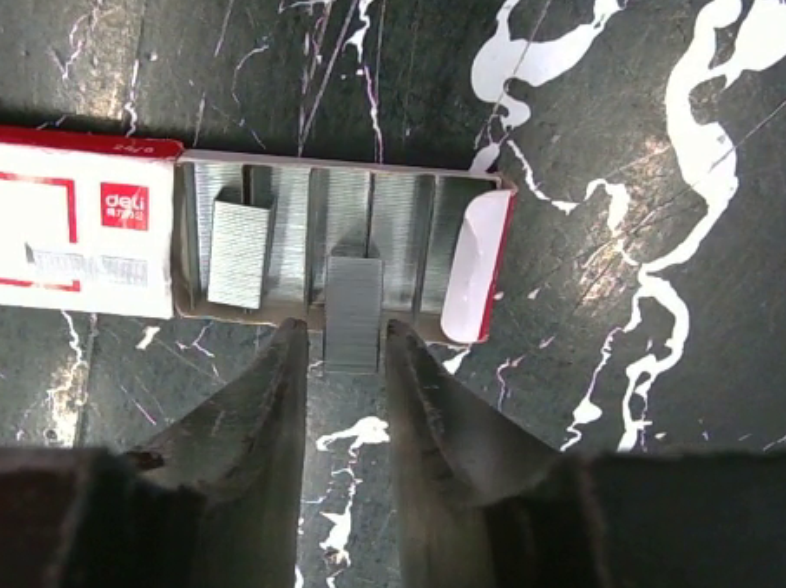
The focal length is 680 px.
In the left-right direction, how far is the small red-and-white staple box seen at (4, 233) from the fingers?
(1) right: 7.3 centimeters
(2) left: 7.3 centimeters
2

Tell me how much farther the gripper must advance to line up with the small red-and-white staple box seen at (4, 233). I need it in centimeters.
1.5 centimeters

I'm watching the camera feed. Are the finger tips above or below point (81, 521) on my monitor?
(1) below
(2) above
2

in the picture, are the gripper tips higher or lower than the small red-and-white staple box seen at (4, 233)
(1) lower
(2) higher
1

